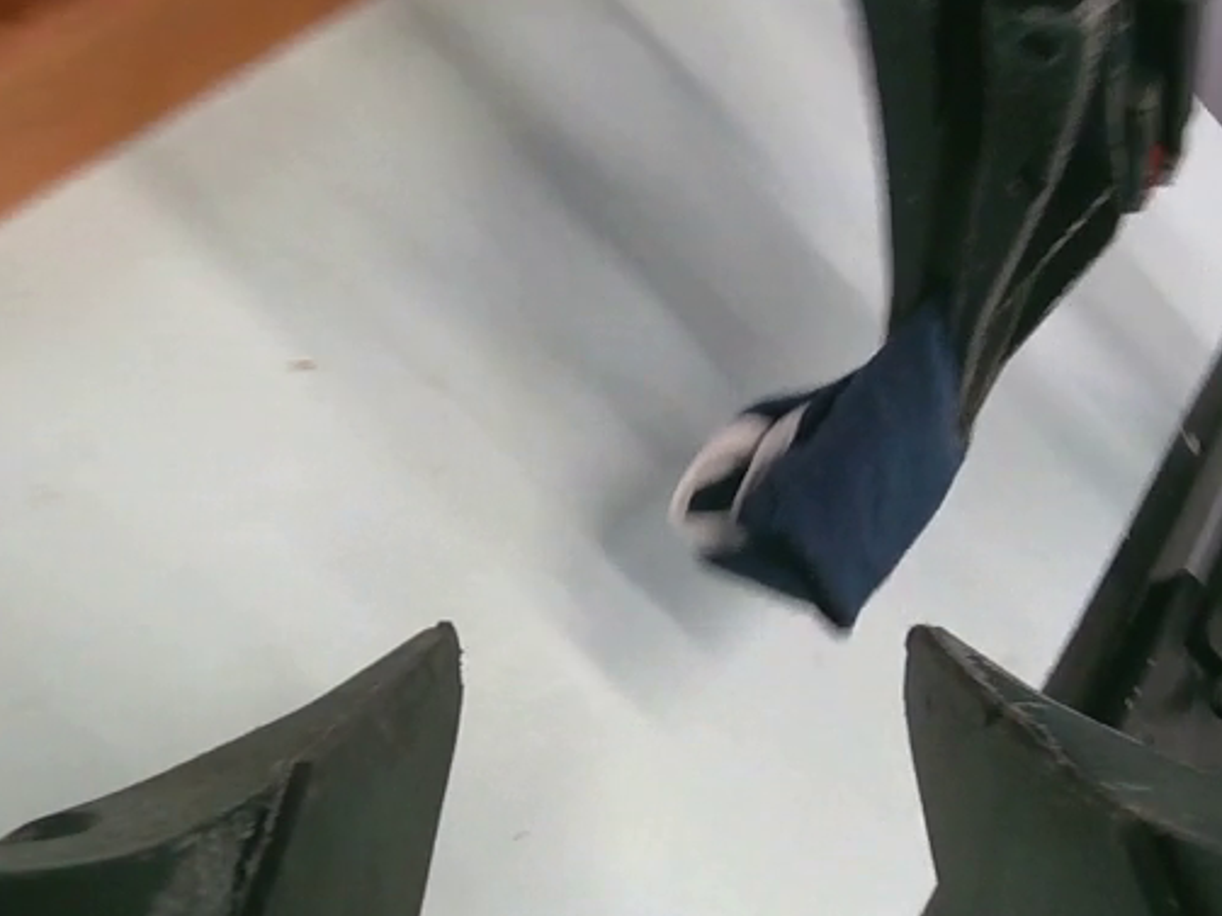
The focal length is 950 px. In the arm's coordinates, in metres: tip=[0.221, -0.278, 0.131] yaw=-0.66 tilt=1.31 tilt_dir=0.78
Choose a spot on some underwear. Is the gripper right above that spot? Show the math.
Underwear: pixel (841, 494)
Going straight down, the gripper lands at: (484, 767)
Error right in the picture: about 0.063 m
Error up in the picture: about 0.057 m
Picture right, in the arm's axes = (cos(yaw), sin(yaw)) = (cos(-0.66), sin(-0.66)) = (0.790, -0.613)
Picture up, in the arm's axes = (-sin(yaw), cos(yaw)) = (0.613, 0.790)
Move = error right * picture right + error up * picture up = 0.063 * (0.790, -0.613) + 0.057 * (0.613, 0.790) = (0.085, 0.006) m
Target = tip + move = (0.221, -0.278) + (0.085, 0.006) = (0.306, -0.272) m
Distance to move = sqrt(0.085^2 + 0.006^2) = 0.085 m
Lined up (within 0.02 m)? 0.085 >= 0.02, so no
